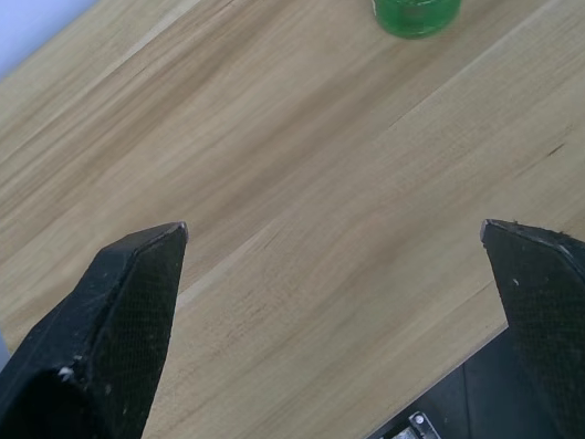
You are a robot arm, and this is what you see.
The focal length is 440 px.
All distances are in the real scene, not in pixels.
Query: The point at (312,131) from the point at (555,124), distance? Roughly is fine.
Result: Approximately 118 mm.
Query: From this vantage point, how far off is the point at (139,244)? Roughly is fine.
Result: Approximately 81 mm.
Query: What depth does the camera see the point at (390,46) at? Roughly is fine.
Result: Approximately 229 mm.
